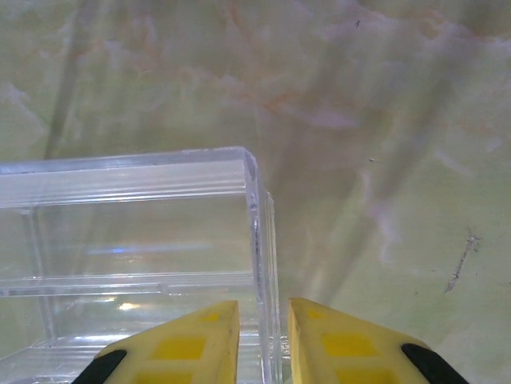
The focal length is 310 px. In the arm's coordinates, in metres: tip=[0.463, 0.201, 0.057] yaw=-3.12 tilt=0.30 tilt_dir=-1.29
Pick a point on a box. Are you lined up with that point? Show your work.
Box: at (117, 246)
Going straight down, the gripper lands at: (270, 263)
Error right in the picture ≈ -0.067 m
Error up in the picture ≈ 0.008 m
Picture right, in the arm's axes = (cos(yaw), sin(yaw)) = (cos(-3.12), sin(-3.12)) = (-1.000, -0.022)
Picture up, in the arm's axes = (-sin(yaw), cos(yaw)) = (0.022, -1.000)
Move = error right · picture right + error up · picture up = -0.067 · (-1.000, -0.022) + 0.008 · (0.022, -1.000) = (0.067, -0.007) m
Target = tip + move = (0.463, 0.201) + (0.067, -0.007) = (0.530, 0.194) m
Distance to move = √(0.067² + (-0.007)²) = 0.067 m
Lined up (within 0.02 m)? 0.067 ≥ 0.02, so no
